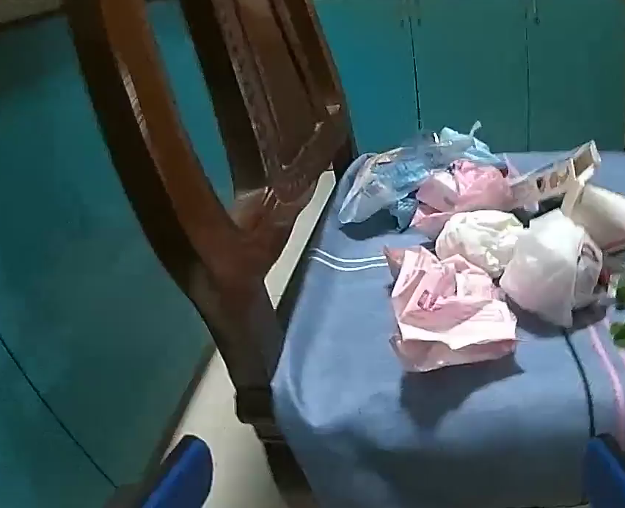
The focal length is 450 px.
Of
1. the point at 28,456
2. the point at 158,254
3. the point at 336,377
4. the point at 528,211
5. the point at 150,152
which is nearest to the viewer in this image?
the point at 150,152

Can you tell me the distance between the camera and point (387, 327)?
1.019ft

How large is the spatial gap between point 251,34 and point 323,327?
0.766 ft

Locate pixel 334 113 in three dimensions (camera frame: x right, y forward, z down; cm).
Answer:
(2.2, 50.8, -16.3)

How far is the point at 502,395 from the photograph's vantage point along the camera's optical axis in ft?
0.78

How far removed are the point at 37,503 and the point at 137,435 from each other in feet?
0.87

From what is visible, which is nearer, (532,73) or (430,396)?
(430,396)

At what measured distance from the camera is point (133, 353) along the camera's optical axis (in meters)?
0.72

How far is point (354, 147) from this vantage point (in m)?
0.59

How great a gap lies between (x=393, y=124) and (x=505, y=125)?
0.43 metres

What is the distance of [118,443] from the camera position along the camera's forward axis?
0.65 metres

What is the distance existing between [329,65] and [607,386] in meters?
0.47

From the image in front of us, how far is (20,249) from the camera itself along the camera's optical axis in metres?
0.49

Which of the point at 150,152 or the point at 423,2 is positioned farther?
the point at 423,2

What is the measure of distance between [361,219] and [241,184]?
14.6 cm

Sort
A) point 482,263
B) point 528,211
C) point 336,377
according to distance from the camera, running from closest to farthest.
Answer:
point 336,377, point 482,263, point 528,211

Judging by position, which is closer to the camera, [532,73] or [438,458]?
[438,458]

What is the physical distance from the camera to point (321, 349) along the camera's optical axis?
30.2 cm

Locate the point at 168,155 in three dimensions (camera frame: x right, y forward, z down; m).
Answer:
(-0.071, 0.211, -0.049)

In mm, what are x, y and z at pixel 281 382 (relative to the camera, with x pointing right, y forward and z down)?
(-21, 278, 81)

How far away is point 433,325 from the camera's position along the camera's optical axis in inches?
9.42

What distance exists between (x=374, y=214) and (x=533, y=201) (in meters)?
0.16

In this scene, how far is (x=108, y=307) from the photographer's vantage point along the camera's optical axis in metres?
0.67
